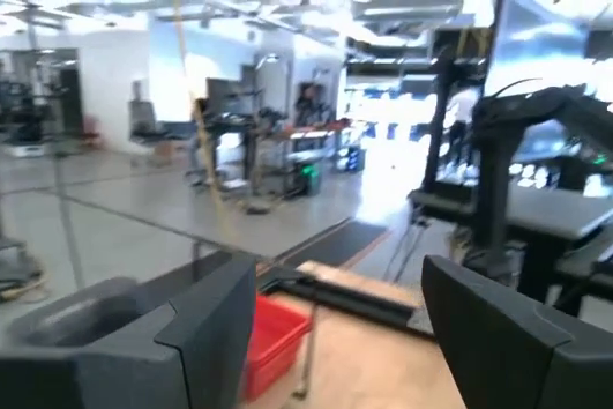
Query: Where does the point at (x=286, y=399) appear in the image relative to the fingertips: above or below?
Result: Below.
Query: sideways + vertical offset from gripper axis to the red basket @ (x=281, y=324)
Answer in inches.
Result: Left by 1.8 in, down by 10.5 in.
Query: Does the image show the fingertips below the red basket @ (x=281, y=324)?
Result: No.
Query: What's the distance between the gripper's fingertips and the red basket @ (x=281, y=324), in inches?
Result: 16.9 in.
